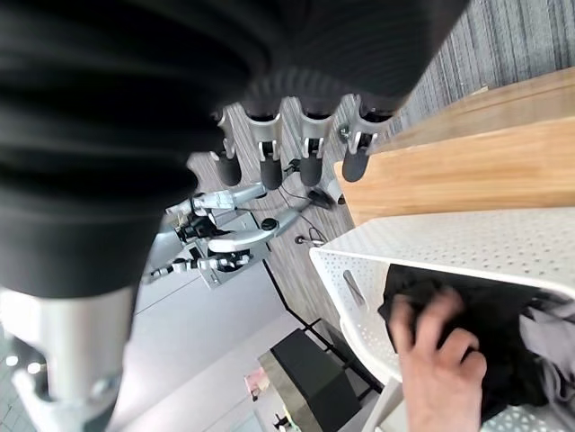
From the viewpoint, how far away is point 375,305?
54.1 cm

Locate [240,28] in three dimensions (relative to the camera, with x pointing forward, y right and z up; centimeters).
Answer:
(6.2, -0.7, 4.4)

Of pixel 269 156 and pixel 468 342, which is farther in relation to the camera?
pixel 468 342

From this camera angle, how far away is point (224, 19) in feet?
0.200

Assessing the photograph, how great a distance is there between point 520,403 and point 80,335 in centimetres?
43.3

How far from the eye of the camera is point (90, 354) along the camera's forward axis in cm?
12.3

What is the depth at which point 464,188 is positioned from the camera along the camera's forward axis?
36.9 cm

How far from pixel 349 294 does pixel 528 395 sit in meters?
0.272

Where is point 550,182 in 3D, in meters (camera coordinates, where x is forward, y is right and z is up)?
(0.296, 0.289, 0.049)

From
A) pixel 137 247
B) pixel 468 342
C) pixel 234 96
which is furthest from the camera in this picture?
pixel 468 342

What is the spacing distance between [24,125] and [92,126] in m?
0.015

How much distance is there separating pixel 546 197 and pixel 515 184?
0.103ft

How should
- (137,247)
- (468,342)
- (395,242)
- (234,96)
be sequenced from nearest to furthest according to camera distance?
(234,96) < (137,247) < (468,342) < (395,242)

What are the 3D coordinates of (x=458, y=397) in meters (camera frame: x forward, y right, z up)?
(0.276, 0.179, -0.162)

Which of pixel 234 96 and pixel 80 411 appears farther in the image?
pixel 80 411

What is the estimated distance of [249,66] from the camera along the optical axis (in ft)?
0.229

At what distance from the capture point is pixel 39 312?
0.080 m

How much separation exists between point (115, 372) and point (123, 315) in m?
0.037

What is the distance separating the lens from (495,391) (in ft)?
1.065

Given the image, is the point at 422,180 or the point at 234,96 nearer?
the point at 234,96

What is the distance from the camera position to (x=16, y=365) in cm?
12.2

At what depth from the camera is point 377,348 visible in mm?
510

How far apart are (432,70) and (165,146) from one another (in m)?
0.785
